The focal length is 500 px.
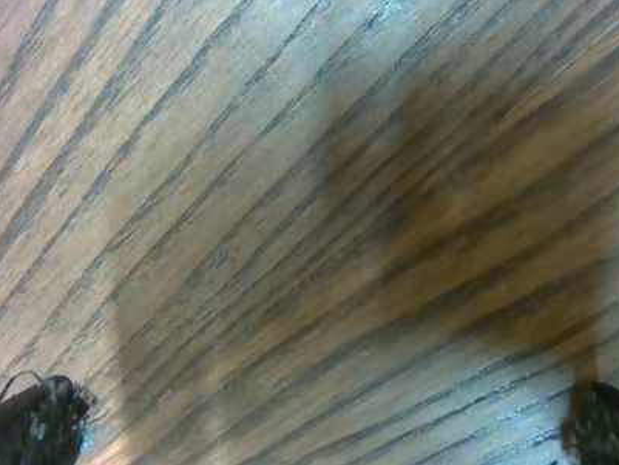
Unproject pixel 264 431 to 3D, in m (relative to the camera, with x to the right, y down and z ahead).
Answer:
(-0.010, 0.046, 0.117)

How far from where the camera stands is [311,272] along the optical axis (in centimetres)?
10.3

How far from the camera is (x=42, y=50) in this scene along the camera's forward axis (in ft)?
0.339

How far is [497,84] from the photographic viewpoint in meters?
0.085

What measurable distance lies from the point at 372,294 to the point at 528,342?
0.032 metres

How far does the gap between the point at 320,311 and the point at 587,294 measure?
5.2 cm

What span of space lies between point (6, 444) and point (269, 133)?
0.065 metres

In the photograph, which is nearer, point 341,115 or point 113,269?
point 341,115

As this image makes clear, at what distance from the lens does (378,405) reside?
108mm

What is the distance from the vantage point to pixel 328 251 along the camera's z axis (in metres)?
0.101

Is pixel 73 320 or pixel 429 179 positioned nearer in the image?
pixel 429 179

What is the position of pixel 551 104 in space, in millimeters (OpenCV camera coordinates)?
(42, -22, 84)

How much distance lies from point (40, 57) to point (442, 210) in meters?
0.086

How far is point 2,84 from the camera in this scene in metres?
0.108

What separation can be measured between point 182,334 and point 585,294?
0.084 m

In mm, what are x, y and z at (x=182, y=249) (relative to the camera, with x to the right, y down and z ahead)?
(-27, 4, 108)

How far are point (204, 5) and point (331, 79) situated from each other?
2.7 cm

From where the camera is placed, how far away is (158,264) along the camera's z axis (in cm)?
11.1

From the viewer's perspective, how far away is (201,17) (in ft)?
0.308

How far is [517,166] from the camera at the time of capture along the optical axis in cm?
8.8

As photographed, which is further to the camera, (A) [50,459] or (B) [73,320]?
(B) [73,320]
